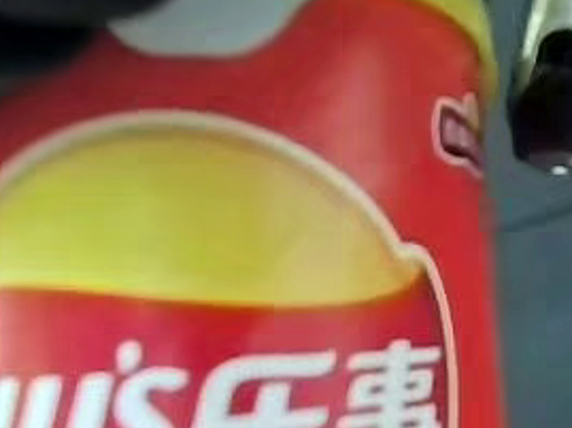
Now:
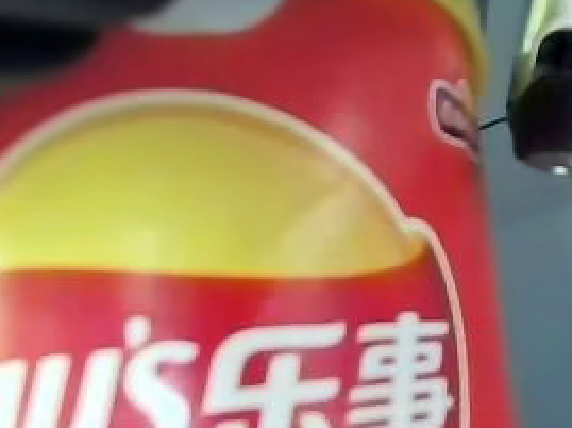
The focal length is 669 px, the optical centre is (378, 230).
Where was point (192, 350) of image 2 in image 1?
moved
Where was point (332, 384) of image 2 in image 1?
moved
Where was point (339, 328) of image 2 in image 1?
moved
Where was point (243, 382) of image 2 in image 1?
moved
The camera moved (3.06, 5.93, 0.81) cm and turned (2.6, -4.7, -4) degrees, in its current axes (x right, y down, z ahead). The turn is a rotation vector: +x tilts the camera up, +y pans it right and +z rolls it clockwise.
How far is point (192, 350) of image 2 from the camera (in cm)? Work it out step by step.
Same point in image 1: it moved, so can't triangulate
Depth by eye ≈ 5.6 cm
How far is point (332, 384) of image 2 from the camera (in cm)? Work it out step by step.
Same point in image 1: it moved, so can't triangulate
Depth by eye ≈ 5.9 cm
